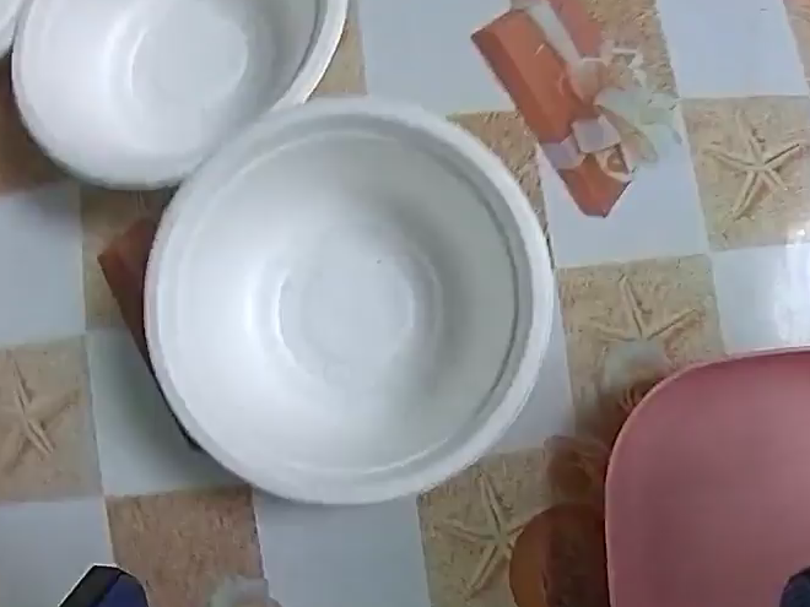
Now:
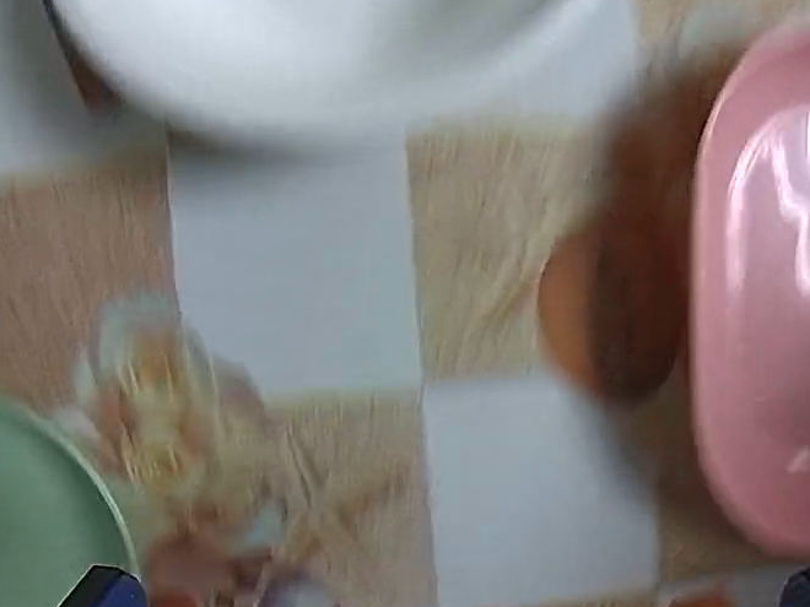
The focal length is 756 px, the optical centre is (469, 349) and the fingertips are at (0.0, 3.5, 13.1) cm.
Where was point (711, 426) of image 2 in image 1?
out of view
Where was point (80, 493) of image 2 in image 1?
out of view
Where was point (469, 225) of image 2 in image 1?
[459, 529]
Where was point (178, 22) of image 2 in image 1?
[252, 409]
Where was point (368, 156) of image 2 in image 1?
[388, 503]
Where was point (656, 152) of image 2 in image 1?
[589, 463]
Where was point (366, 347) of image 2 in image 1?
out of view
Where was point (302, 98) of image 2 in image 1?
[341, 480]
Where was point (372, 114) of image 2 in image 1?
[386, 488]
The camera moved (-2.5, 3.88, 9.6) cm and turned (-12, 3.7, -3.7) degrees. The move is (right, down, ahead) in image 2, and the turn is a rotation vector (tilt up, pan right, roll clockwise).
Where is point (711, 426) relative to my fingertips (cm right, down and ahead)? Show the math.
In image 1: out of view, so can't triangulate
Depth by eye: about 19.8 cm
Right of the camera: about 6.6 cm
Down from the camera: about 2.1 cm
Offset = (right, down, depth) - fingertips = (6.6, 2.1, 19.8) - (0.0, 3.5, 13.1) = (6.6, -1.4, 6.7) cm
Between the fingers? no
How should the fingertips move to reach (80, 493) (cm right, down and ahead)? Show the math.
In image 1: out of view, so can't triangulate
Depth by eye: about 18.9 cm
Right of the camera: about -10.9 cm
Down from the camera: about 4.0 cm
Offset = (right, down, depth) - fingertips = (-10.9, 4.0, 18.9) - (0.0, 3.5, 13.1) = (-10.9, 0.5, 5.8) cm
Between the fingers? no
